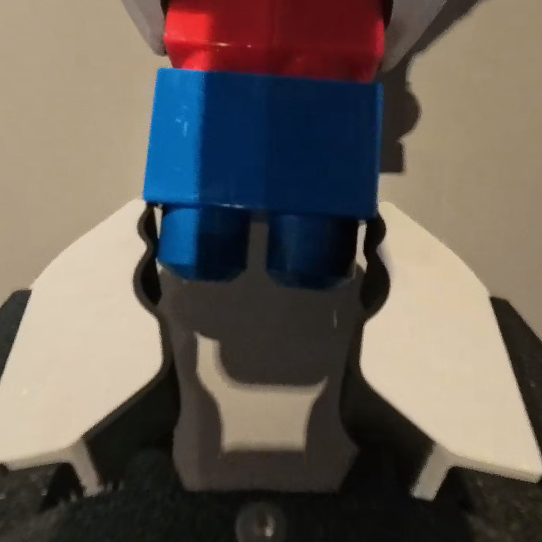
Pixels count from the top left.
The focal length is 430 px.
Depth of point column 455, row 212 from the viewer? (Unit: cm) The camera is 18.9cm from point column 455, row 212.
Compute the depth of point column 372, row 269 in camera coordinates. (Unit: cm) Roughly 10.3cm.
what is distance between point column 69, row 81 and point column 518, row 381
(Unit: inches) That's roughly 8.3in.
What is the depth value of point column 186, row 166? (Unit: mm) Close to 114mm.
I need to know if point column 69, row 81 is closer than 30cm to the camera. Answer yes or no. Yes
